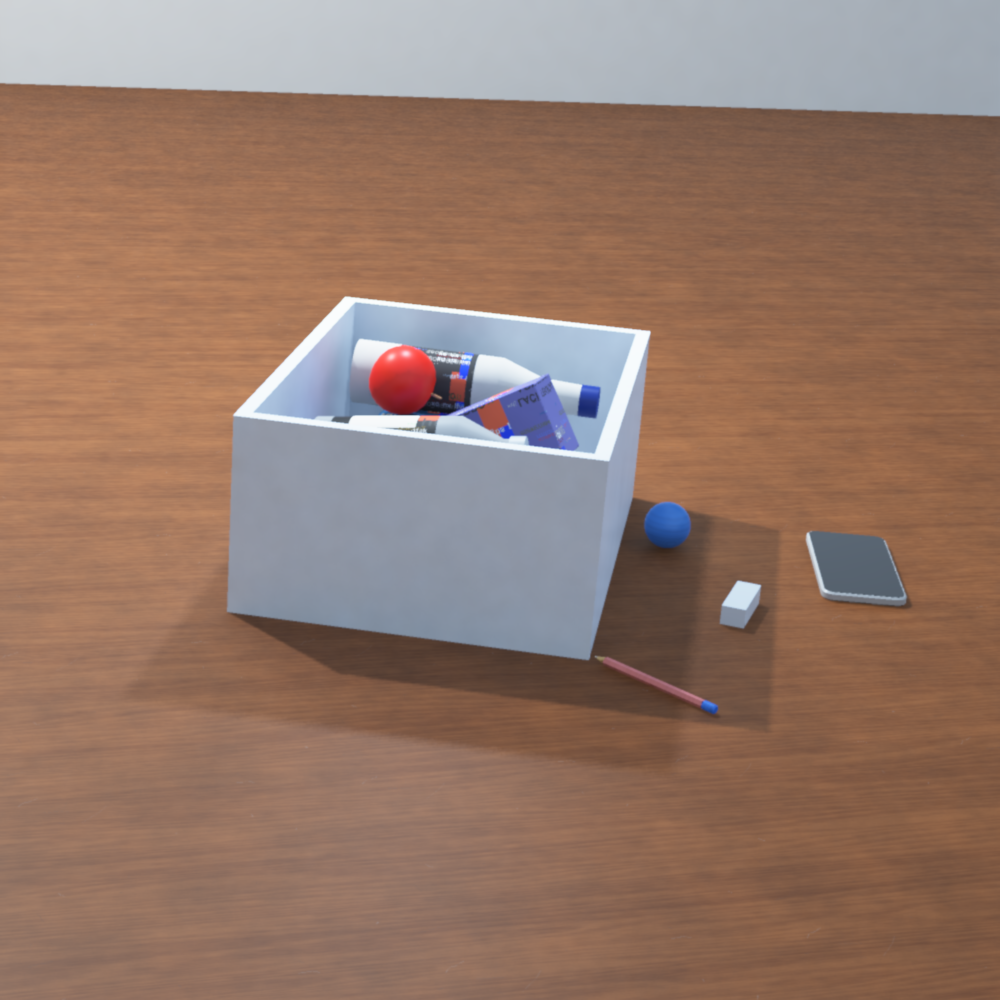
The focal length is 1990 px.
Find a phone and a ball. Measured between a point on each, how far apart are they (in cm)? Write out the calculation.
Phone: pixel (855, 569), depth ≈ 181.5 cm
Ball: pixel (667, 525), depth ≈ 182.6 cm
Gap across the image ≈ 17.5 cm
Depth gap = 182.6 - 181.5 = 1.1 cm
Distance = sqrt(gap across the image^2 + depth gap^2) = sqrt(17.5^2 + 1.1^2) = 17.5 cm
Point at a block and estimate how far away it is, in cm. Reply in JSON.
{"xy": [740, 604], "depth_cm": 169.3}
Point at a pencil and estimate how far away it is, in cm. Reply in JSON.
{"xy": [658, 684], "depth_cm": 155.7}
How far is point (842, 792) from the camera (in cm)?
142.3
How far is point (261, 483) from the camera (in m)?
1.595
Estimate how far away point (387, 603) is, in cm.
161.4
